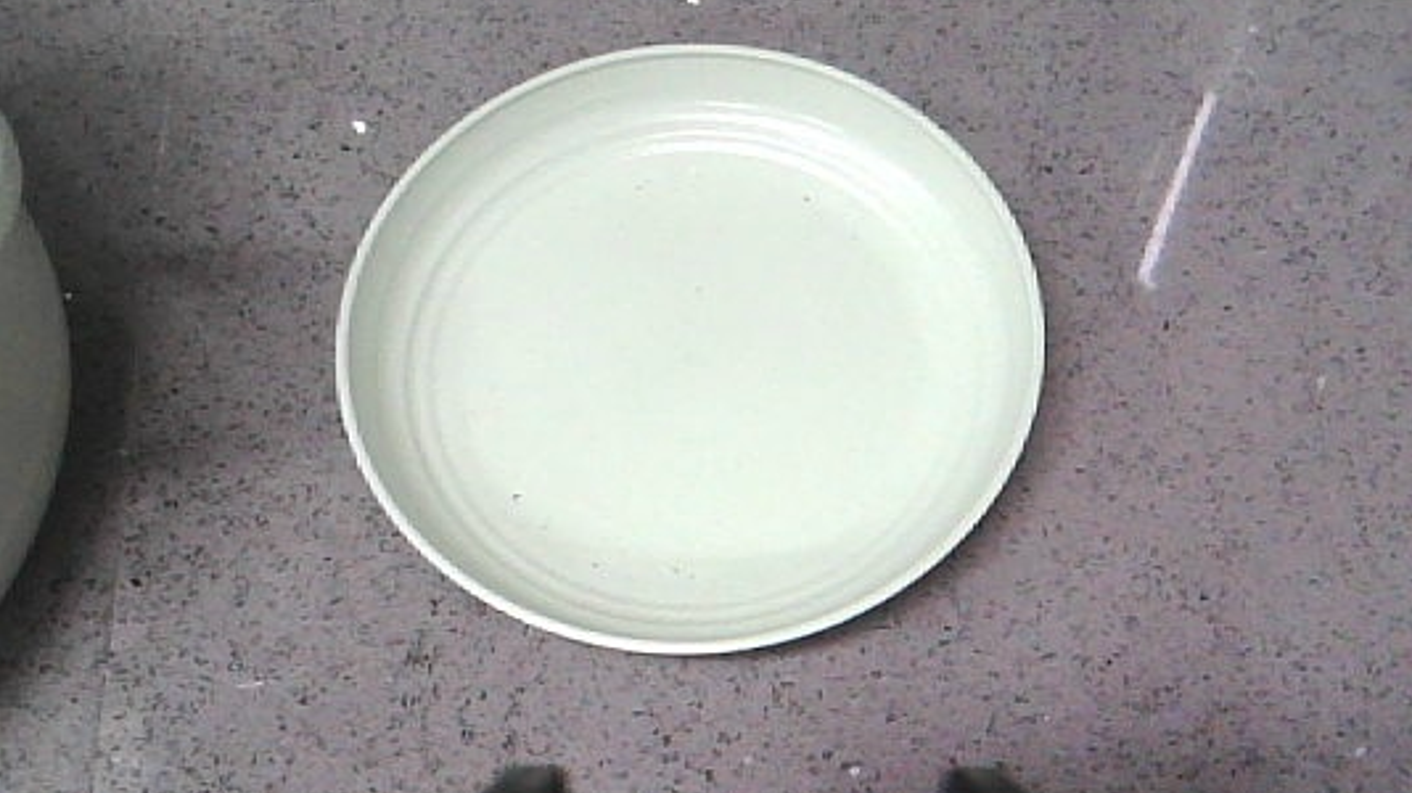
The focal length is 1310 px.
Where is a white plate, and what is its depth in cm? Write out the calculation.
Location: (691, 334)
Edge pixels: (339, 350), (1040, 350)
Apparent size = 1040 - 339 = 701 px
Real size ≈ 19.4 cm
Distance = focal length × real size / apparent size = 1310 × 19.4 / 701 = 36.3 cm
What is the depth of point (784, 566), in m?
0.358
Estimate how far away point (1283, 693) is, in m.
0.355
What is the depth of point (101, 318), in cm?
40.0
